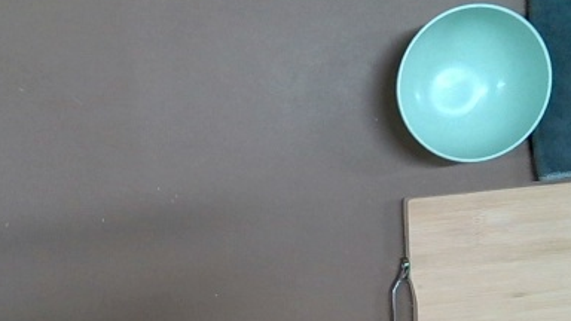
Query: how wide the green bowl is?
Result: ~130 mm
